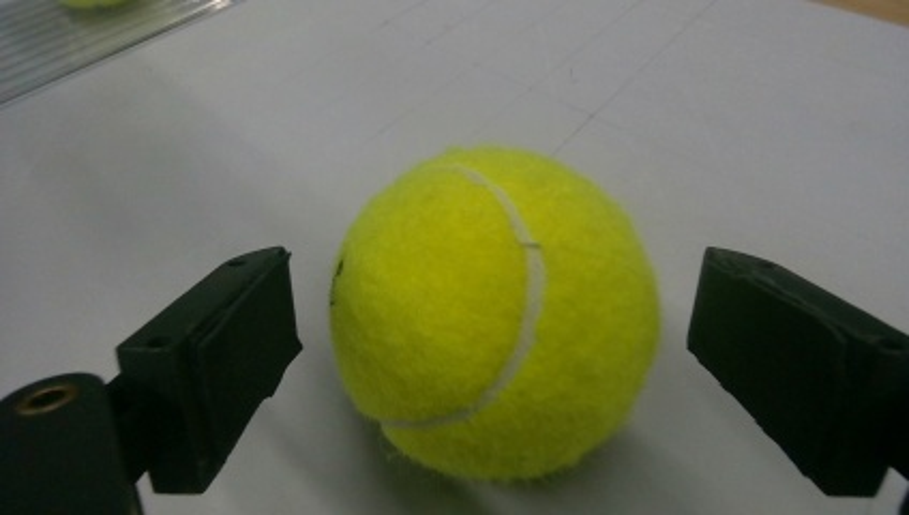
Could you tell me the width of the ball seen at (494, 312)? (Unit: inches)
Around 2.4 inches

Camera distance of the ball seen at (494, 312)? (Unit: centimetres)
Around 7.3 centimetres

